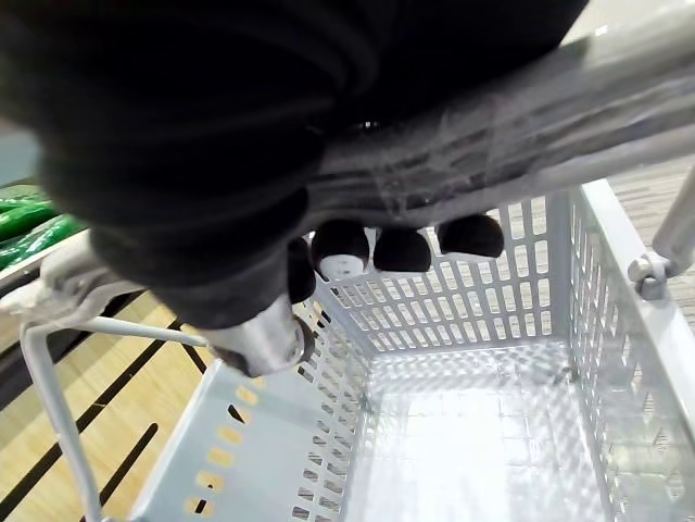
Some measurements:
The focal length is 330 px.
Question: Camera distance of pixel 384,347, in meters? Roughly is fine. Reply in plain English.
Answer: Pixel 384,347 sits 0.39 meters from the camera.

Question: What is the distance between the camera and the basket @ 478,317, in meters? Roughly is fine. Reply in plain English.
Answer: The z-distance from the camera to the basket @ 478,317 is 0.32 meters.

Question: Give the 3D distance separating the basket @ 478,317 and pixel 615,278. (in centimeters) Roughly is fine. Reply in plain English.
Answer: From the basket @ 478,317 to pixel 615,278 it is 18 centimeters.

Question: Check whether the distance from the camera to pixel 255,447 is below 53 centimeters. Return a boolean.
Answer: True

